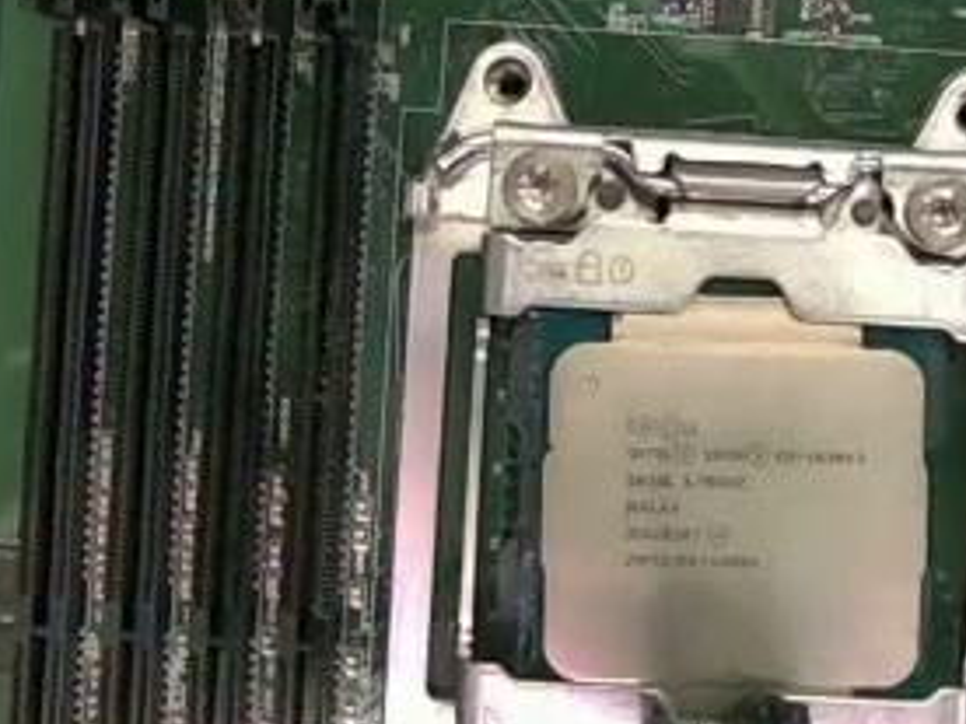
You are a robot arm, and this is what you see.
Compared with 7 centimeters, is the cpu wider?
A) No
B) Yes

A) No

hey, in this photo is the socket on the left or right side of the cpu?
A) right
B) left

B) left

